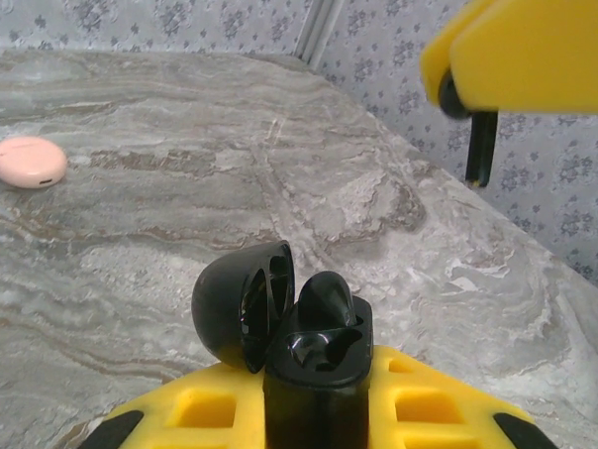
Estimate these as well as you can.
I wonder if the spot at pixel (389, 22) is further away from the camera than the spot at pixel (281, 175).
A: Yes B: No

A

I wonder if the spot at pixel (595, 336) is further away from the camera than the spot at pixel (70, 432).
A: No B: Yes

B

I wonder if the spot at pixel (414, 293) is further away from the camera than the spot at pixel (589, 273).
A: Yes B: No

B

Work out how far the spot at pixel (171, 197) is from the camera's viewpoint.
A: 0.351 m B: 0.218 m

A

